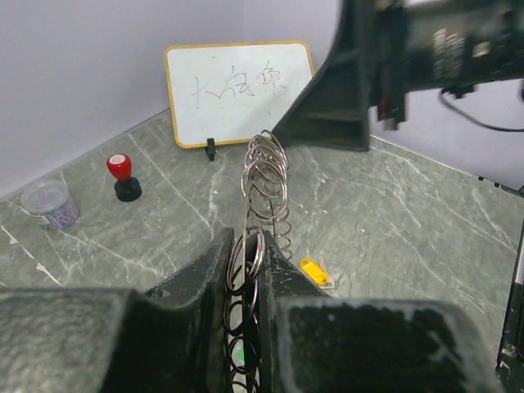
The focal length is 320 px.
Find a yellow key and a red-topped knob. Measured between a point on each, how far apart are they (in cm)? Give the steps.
Yellow key: pixel (312, 269), depth: about 45.1 cm
Red-topped knob: pixel (119, 163), depth: about 48.2 cm
Difference in the image plane: about 32.5 cm
Depth difference = 48.2 - 45.1 = 3.1 cm
Distance = sqrt(difference in the image plane^2 + depth difference^2) = sqrt(32.5^2 + 3.1^2) = 32.6 cm
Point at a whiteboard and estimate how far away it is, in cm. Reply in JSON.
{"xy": [232, 90], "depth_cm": 63.2}
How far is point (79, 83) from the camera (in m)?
0.560
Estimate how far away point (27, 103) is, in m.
0.510
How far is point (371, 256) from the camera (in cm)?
47.4
